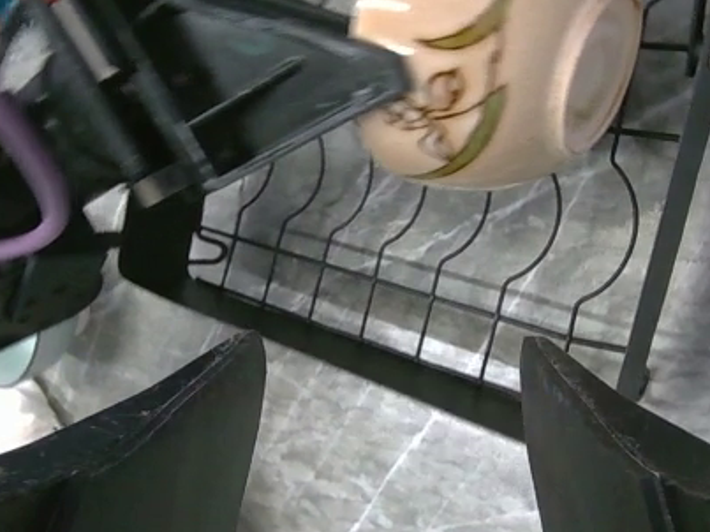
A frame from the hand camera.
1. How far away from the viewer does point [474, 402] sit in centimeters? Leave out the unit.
32.9
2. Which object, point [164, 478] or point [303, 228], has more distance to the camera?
point [303, 228]
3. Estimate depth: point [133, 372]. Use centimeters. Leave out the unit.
52.1
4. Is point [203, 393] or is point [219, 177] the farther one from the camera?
point [219, 177]
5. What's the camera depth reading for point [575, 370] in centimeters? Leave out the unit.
11.7
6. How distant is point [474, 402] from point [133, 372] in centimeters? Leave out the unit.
29.1
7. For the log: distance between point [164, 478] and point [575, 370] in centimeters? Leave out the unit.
6.8
